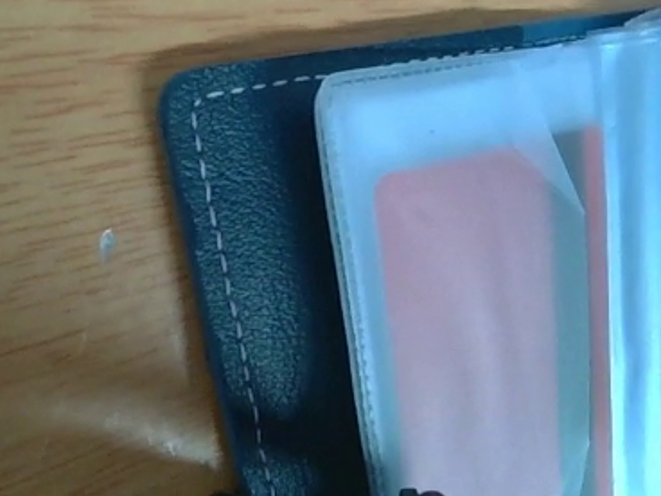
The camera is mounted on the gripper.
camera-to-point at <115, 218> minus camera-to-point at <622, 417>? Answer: about -51 millimetres
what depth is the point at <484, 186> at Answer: about 104 millimetres
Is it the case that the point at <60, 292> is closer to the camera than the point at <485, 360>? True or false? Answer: true
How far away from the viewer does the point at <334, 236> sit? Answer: about 91 millimetres
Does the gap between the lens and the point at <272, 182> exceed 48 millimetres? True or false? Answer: true
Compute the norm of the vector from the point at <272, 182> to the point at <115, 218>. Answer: about 20 millimetres
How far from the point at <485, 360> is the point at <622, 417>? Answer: about 43 millimetres
